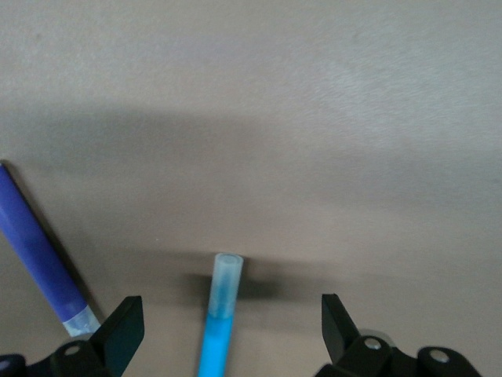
Depth reading at the blue marker?
[A] 18 cm
[B] 9 cm
[C] 35 cm
[D] 69 cm
Answer: A
hand lined up w/ the blue marker to within 4 cm?
[A] Yes
[B] No
Answer: A
